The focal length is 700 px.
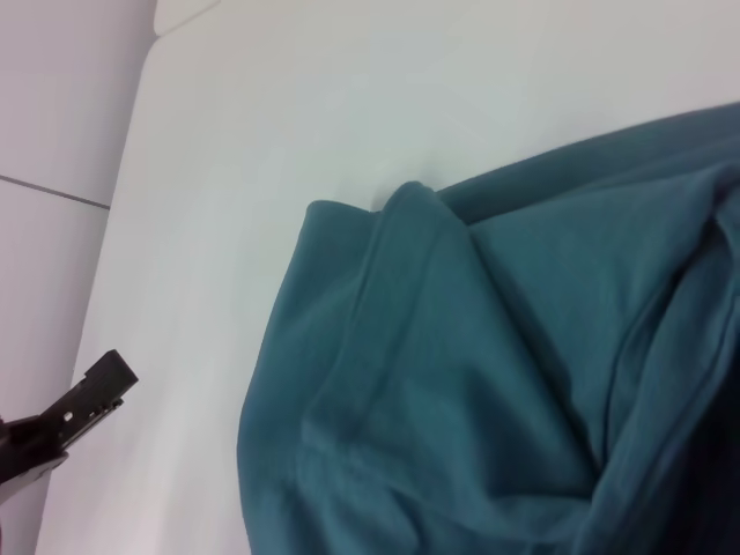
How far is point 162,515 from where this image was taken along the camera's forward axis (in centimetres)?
47.9

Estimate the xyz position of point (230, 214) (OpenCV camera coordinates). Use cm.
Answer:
(-10.3, -4.7, 49.7)

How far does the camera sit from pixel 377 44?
1.316 ft

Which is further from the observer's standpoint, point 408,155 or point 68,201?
point 68,201

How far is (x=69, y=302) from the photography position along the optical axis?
0.72 meters

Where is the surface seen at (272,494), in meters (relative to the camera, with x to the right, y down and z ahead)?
(-0.042, 0.087, 0.286)

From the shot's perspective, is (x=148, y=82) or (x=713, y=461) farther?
(x=148, y=82)

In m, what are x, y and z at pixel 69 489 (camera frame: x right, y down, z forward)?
(-0.267, 0.182, 0.616)

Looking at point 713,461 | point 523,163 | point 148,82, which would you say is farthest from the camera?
point 148,82

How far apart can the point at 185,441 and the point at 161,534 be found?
64mm

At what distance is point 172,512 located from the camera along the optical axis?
46.8 cm

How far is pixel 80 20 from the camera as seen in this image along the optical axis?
2.283ft

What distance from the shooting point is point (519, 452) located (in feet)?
0.76

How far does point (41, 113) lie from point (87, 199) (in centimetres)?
9.2

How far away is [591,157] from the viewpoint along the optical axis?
270mm

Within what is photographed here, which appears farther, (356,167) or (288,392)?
(356,167)

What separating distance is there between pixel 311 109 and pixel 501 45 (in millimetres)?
153

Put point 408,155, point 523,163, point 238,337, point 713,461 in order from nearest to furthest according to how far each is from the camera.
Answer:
point 713,461, point 523,163, point 408,155, point 238,337

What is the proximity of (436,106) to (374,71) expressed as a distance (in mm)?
66

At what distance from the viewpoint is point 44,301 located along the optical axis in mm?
701

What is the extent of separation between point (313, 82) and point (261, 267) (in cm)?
12.2

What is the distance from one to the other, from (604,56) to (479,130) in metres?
0.06

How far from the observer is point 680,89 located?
250mm
